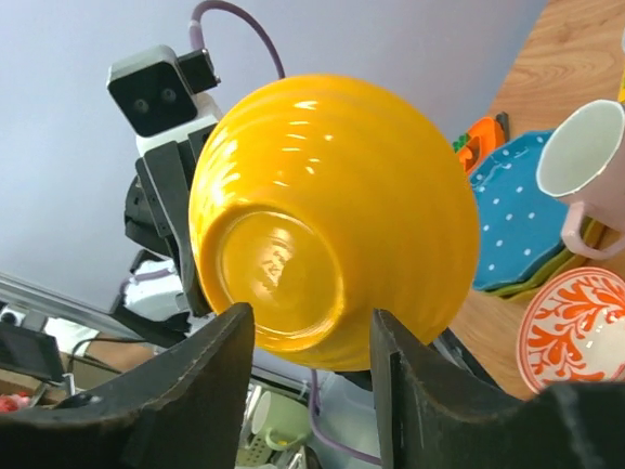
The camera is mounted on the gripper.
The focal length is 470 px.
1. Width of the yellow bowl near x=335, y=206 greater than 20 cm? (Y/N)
N
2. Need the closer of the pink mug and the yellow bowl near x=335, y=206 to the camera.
the yellow bowl
